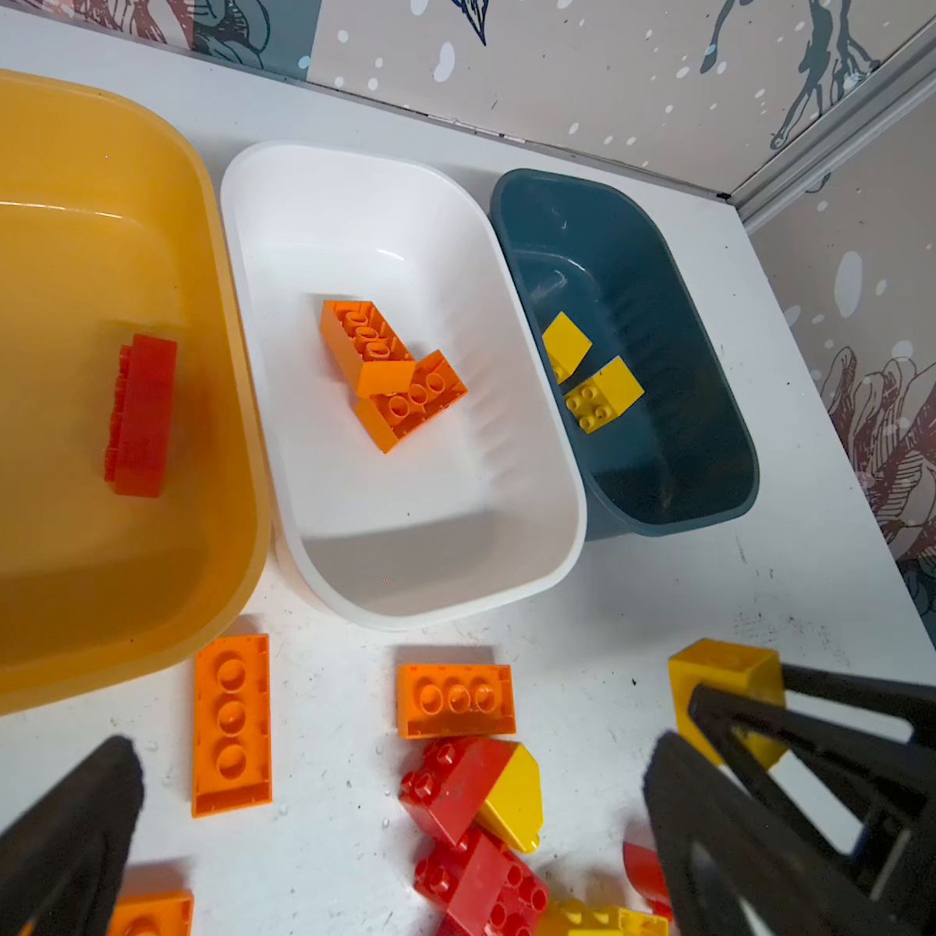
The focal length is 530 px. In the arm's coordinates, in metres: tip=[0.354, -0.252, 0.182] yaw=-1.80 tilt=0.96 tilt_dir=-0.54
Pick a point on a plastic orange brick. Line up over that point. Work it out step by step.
Plastic orange brick: pixel (234, 762)
Spot straight below the gripper: (237, 735)
Error right in the image ≈ 0.000 m
Error up in the image ≈ -0.009 m
Image right, in the arm's axes = (cos(yaw), sin(yaw)) = (cos(-1.80), sin(-1.80)) = (-0.227, -0.974)
Image up, in the arm's axes = (-sin(yaw), cos(yaw)) = (0.974, -0.227)
Move = error right * image right + error up * image up = 0.000 * (-0.227, -0.974) + (-0.009) * (0.974, -0.227) = (-0.009, 0.002) m
New position = tip + move = (0.354, -0.252) + (-0.009, 0.002) = (0.345, -0.250) m
Length of the move = sqrt((-0.009)^2 + 0.002^2) = 0.009 m
Lined up to begin with (within 0.02 m)? 0.009 < 0.02, so yes
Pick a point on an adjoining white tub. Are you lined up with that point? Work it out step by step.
Adjoining white tub: pixel (421, 534)
Spot straight below the gripper: (237, 735)
Error right in the image ≈ 0.094 m
Error up in the image ≈ 0.095 m
Image right, in the arm's axes = (cos(yaw), sin(yaw)) = (cos(-1.80), sin(-1.80)) = (-0.227, -0.974)
Image up, in the arm's axes = (-sin(yaw), cos(yaw)) = (0.974, -0.227)
Move = error right * image right + error up * image up = 0.094 * (-0.227, -0.974) + 0.095 * (0.974, -0.227) = (0.071, -0.113) m
New position = tip + move = (0.354, -0.252) + (0.071, -0.113) = (0.425, -0.365) m
Length of the move = sqrt(0.071^2 + (-0.113)^2) = 0.133 m
Lined up (within 0.02 m)? 0.133 >= 0.02, so no
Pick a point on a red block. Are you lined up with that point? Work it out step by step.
Red block: pixel (146, 362)
Spot straight below the gripper: (237, 735)
Error right in the image ≈ -0.061 m
Error up in the image ≈ 0.146 m
Image right, in the arm's axes = (cos(yaw), sin(yaw)) = (cos(-1.80), sin(-1.80)) = (-0.227, -0.974)
Image up, in the arm's axes = (-sin(yaw), cos(yaw)) = (0.974, -0.227)
Move = error right * image right + error up * image up = -0.061 * (-0.227, -0.974) + 0.146 * (0.974, -0.227) = (0.156, 0.026) m
New position = tip + move = (0.354, -0.252) + (0.156, 0.026) = (0.510, -0.226) m
Length of the move = sqrt(0.156^2 + 0.026^2) = 0.158 m
Lined up (within 0.02 m)? 0.158 >= 0.02, so no
